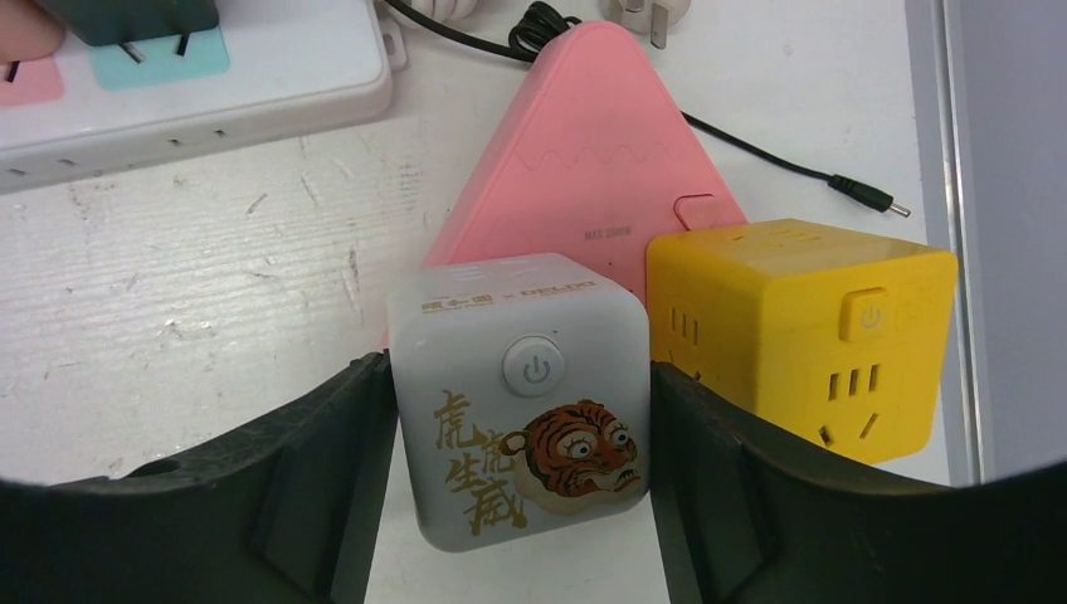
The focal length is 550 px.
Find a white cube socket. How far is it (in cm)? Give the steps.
Location: (516, 330)
Opposite edges: (400, 415), (650, 384)
Size in pixels = √((650 - 400)² + (415 - 384)²) = 252 px
Actual size ≈ 5.3 cm
Depth = focal length · actual size / size in pixels = 550 · 5.3 / 252 = 11.6 cm
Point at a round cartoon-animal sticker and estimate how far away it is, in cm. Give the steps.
Location: (571, 449)
Opposite edges: (515, 478), (632, 439)
Size in pixels = √((632 - 515)² + (478 - 439)²) = 123 px
Actual size ≈ 2.7 cm
Depth = focal length · actual size / size in pixels = 550 · 2.7 / 123 = 12.1 cm
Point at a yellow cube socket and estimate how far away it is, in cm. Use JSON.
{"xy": [802, 307], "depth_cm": 13.0}
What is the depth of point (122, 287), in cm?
17.6
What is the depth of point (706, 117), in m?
0.225
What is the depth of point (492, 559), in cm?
21.0
